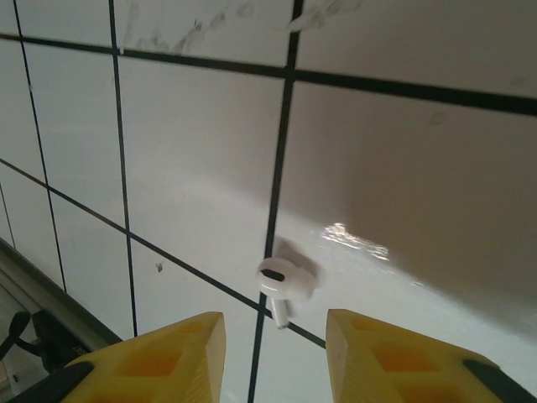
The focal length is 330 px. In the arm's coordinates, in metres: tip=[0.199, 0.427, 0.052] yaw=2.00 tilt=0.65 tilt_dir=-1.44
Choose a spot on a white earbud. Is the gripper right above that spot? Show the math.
White earbud: pixel (282, 280)
Where the gripper would land: (334, 273)
Error right in the image ~ -0.016 m
Error up in the image ~ -0.002 m
Image right, in the arm's axes = (cos(yaw), sin(yaw)) = (cos(2.00), sin(2.00)) = (-0.416, 0.909)
Image up, in the arm's axes = (-sin(yaw), cos(yaw)) = (-0.909, -0.416)
Move = error right * image right + error up * image up = -0.016 * (-0.416, 0.909) + (-0.002) * (-0.909, -0.416) = (0.008, -0.014) m
New position = tip + move = (0.199, 0.427) + (0.008, -0.014) = (0.207, 0.413) m
Distance to move = sqrt(0.008**2 + (-0.014)**2) = 0.016 m
Lined up (within 0.02 m)? 0.016 < 0.02, so yes
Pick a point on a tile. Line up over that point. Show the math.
Tile: pixel (170, 294)
Where the gripper would land: (334, 273)
Error right in the image ~ -0.101 m
Error up in the image ~ -0.042 m
Image right, in the arm's axes = (cos(yaw), sin(yaw)) = (cos(2.00), sin(2.00)) = (-0.416, 0.909)
Image up, in the arm's axes = (-sin(yaw), cos(yaw)) = (-0.909, -0.416)
Move = error right * image right + error up * image up = -0.101 * (-0.416, 0.909) + (-0.042) * (-0.909, -0.416) = (0.080, -0.074) m
New position = tip + move = (0.199, 0.427) + (0.080, -0.074) = (0.279, 0.353) m
Distance to move = sqrt(0.080**2 + (-0.074)**2) = 0.109 m
Already lined up (within 0.02 m)? 0.109 >= 0.02, so no
